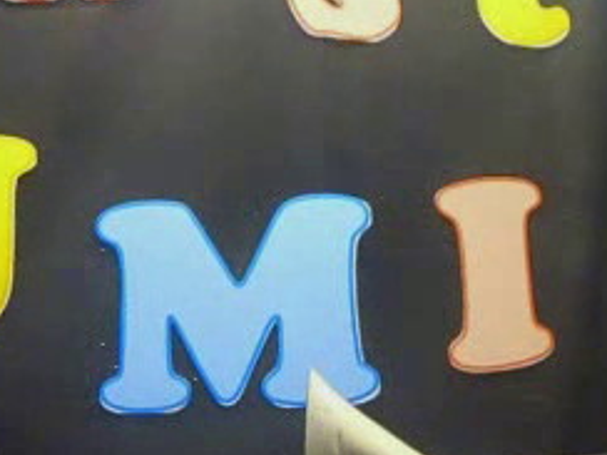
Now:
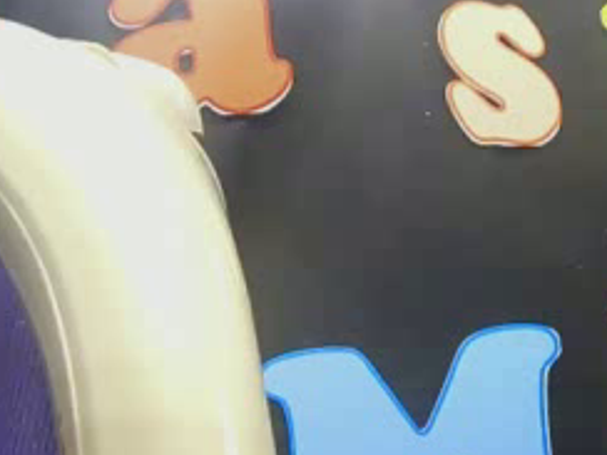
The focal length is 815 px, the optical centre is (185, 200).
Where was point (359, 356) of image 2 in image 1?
[186, 211]
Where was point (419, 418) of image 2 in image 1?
[237, 272]
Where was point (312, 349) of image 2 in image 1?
[145, 201]
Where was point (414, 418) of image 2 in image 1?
[232, 272]
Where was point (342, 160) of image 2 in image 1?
[187, 43]
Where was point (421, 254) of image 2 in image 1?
[251, 128]
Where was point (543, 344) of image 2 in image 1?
[355, 214]
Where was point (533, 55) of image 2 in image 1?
out of view
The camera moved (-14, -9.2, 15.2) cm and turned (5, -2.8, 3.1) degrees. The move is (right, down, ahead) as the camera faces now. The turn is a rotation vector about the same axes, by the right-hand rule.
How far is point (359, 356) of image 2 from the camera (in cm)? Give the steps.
Same point in image 1: (186, 211)
Lens distortion: too large to triangulate
Estimated depth ~ 86.6 cm
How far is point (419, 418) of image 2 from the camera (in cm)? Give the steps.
Same point in image 1: (237, 272)
Lens distortion: too large to triangulate
Estimated depth ~ 84.7 cm
